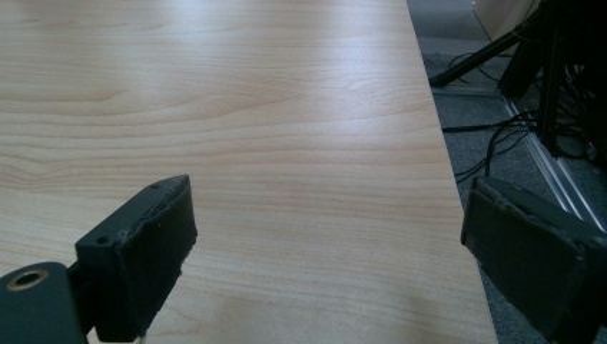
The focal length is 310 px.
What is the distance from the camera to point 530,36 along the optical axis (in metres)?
1.102

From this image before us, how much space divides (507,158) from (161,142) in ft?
4.229

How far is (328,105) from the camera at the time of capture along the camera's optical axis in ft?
0.629

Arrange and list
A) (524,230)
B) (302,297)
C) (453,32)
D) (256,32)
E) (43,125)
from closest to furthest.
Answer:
(524,230), (302,297), (43,125), (256,32), (453,32)

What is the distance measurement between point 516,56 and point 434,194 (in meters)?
1.475

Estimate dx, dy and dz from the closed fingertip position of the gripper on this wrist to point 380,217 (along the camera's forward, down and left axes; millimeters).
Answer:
(26, 14, -25)

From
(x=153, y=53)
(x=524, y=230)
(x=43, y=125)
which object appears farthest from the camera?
(x=153, y=53)

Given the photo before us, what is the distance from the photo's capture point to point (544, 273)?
0.065 metres

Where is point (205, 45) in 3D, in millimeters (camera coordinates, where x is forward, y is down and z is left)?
(244, -100, 77)

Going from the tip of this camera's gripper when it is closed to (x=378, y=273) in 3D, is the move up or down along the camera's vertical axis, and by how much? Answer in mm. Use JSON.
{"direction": "down", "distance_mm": 33}

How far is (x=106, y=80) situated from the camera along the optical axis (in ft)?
0.694

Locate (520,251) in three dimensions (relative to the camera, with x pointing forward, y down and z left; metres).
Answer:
(0.071, 0.018, -0.050)

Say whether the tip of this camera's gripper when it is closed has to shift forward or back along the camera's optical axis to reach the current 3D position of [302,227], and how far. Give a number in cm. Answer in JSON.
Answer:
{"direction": "forward", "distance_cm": 2.3}

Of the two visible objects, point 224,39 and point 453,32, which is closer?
point 224,39

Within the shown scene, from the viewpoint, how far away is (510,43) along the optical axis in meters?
1.154

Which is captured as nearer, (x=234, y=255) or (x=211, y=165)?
(x=234, y=255)

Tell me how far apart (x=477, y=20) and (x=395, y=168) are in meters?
2.086

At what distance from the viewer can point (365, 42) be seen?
0.246m

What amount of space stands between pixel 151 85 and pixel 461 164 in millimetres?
1158

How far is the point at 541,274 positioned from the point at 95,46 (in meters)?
0.305

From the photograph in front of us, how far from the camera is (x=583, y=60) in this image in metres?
1.101

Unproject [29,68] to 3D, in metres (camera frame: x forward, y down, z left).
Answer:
(0.223, -0.075, 0.198)

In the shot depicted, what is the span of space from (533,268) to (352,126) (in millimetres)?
122

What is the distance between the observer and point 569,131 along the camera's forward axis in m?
1.175

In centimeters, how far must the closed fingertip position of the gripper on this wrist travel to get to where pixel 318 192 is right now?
3.5

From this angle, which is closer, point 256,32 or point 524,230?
point 524,230

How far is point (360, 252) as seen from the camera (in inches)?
5.01
